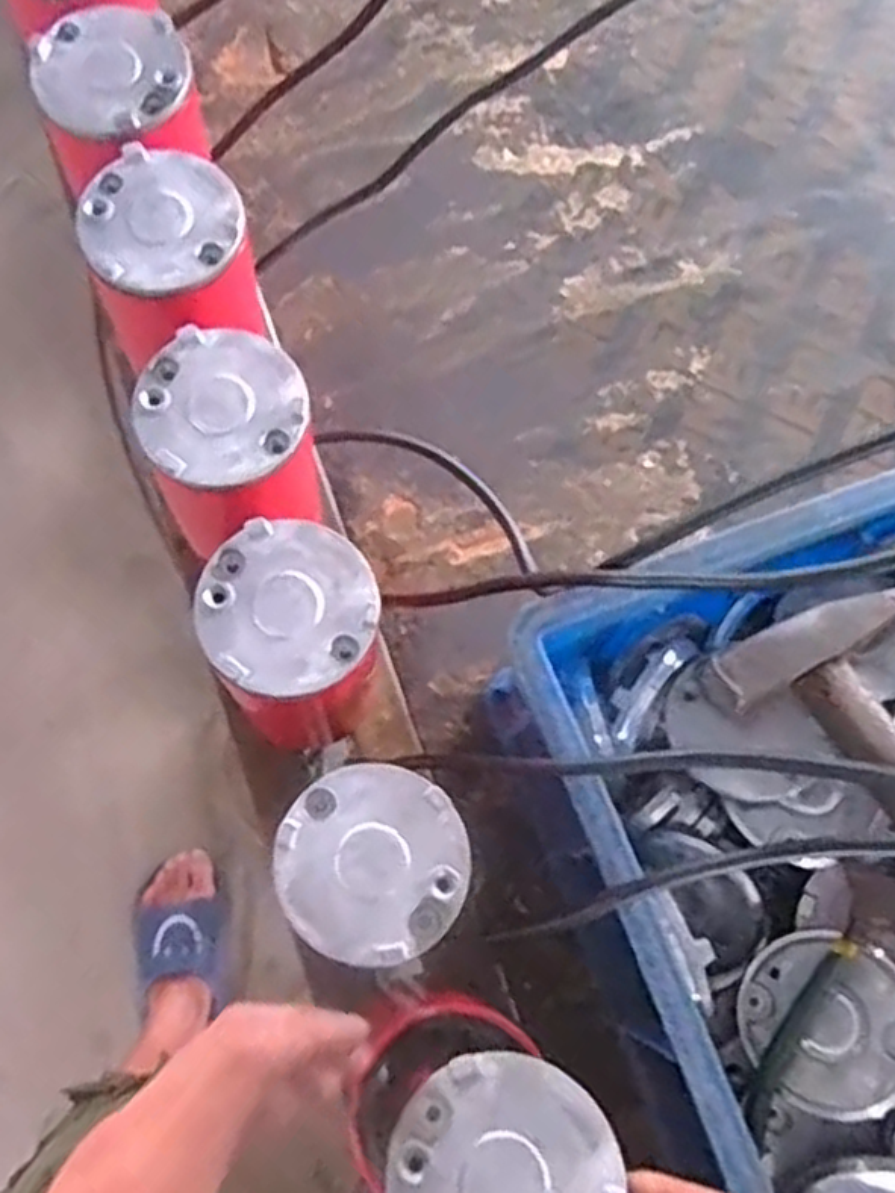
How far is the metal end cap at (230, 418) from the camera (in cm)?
44.5
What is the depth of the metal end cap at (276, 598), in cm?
42.1
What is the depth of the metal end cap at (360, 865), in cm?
39.6
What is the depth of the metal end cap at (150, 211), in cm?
46.9
